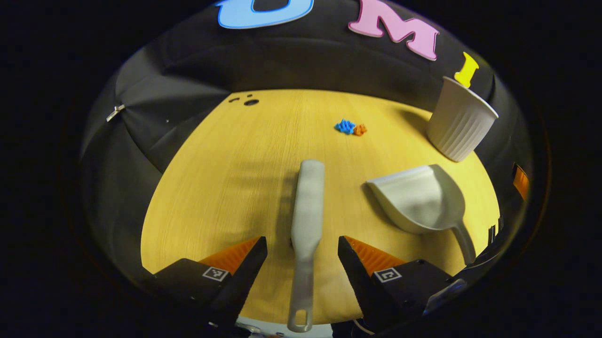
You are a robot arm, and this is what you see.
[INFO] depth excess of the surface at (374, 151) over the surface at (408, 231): 0.118m
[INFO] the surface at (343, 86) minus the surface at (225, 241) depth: 0.293m
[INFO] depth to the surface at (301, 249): 0.125m
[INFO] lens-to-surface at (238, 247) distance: 0.110m
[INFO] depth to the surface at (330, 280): 0.149m
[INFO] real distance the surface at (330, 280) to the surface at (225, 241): 0.161m
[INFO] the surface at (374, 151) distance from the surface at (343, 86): 0.364m
